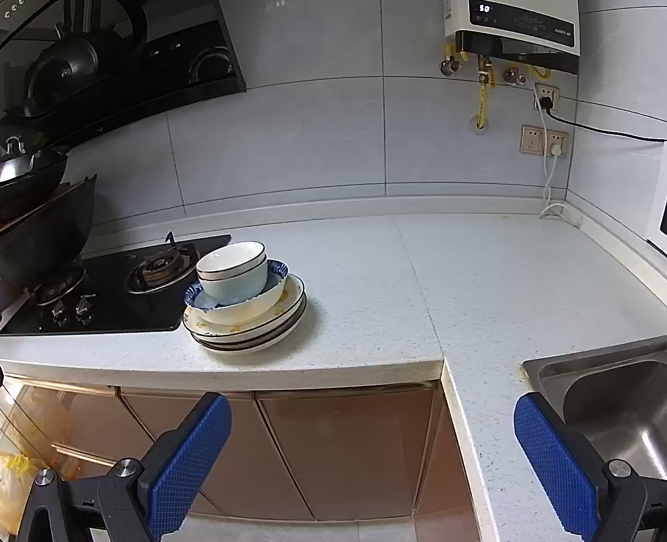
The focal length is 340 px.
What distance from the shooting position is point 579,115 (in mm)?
734

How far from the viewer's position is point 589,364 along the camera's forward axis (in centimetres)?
38.5

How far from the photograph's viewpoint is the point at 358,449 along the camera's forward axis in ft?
1.922

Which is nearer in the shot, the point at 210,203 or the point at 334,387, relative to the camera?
the point at 334,387

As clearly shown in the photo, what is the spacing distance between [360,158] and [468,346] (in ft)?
1.984

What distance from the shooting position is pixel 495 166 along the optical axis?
34.08 inches

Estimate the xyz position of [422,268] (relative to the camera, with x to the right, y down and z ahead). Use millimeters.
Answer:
(180, -7, 663)

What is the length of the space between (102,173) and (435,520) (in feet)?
4.342

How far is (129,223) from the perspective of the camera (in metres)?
0.965

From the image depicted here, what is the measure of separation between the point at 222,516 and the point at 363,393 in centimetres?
91.3

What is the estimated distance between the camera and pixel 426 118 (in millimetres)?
813

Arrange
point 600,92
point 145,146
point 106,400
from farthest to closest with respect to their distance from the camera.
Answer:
point 145,146
point 600,92
point 106,400

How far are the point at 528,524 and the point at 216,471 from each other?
2.251 ft

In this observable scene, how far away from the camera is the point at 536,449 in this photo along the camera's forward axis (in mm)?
78

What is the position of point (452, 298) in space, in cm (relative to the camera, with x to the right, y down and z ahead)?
(21.0, 4.8, 56.4)

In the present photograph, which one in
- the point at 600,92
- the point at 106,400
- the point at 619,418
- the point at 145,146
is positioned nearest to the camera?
the point at 619,418

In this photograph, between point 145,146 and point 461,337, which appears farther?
point 145,146

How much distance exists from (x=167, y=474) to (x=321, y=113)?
88.0 centimetres

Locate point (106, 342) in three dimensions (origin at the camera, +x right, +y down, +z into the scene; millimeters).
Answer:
(-450, 126, 540)

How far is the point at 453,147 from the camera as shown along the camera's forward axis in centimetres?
84.7

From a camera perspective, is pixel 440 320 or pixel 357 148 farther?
pixel 357 148

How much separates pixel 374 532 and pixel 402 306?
0.829m

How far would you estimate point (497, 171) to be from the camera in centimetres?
87.2
